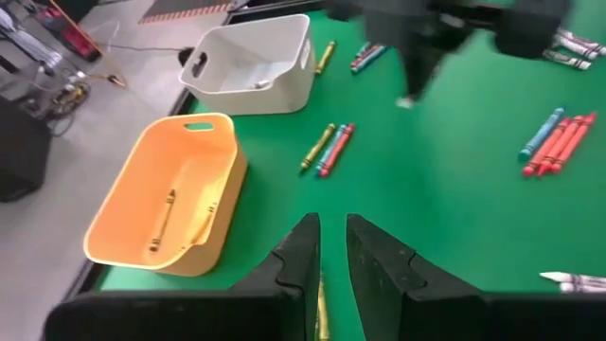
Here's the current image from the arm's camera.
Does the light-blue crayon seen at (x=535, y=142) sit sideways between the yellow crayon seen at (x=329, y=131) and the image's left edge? no
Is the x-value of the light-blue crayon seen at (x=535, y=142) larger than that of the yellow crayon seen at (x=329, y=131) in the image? yes
